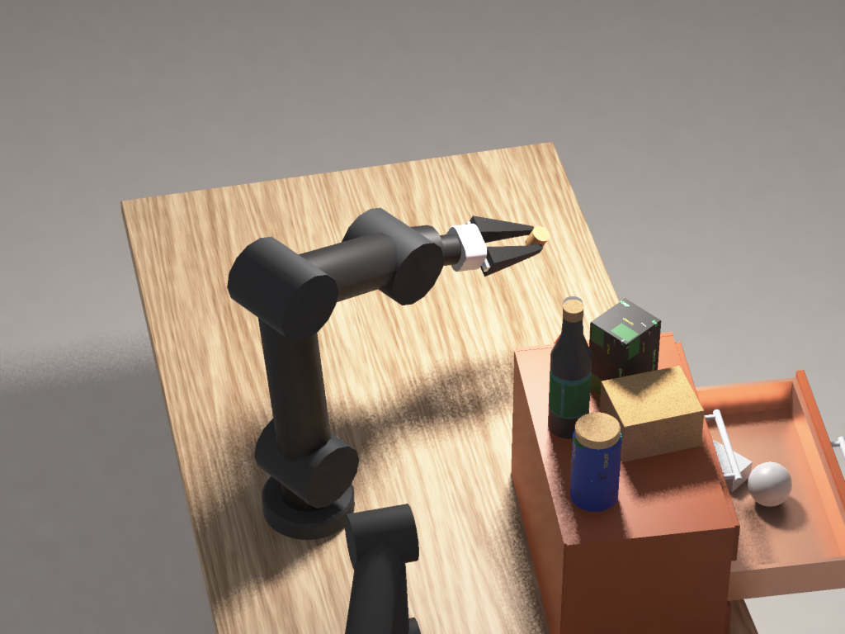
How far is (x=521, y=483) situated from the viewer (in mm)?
4340

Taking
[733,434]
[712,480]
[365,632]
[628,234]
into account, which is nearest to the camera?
[365,632]

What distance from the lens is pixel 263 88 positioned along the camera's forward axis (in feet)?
21.50

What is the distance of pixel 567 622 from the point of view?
4.08 meters

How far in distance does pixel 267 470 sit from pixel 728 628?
29.19 inches

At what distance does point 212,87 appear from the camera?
655.9cm

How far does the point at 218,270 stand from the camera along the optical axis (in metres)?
4.82

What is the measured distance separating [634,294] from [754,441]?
1.65 metres

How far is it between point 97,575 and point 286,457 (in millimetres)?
1222

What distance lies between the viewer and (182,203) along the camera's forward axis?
16.272 feet

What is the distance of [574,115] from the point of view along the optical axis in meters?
6.48

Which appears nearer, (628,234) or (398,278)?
(398,278)

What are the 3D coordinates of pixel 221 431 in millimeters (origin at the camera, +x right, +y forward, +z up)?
(-322, 4522, -183)

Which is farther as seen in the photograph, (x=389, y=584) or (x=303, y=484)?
(x=303, y=484)

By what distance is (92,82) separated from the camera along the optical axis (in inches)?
258.71

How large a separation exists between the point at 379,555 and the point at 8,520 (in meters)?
1.78

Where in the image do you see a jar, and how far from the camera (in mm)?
(596, 462), 3948 mm

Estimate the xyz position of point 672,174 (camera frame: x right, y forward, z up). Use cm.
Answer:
(56.0, 631.0, 31.9)
